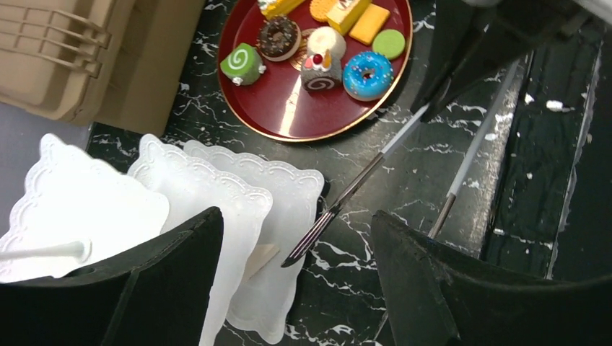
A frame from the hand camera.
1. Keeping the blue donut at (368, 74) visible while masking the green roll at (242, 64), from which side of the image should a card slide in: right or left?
left
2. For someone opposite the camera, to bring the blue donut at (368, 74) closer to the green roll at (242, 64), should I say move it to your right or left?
right
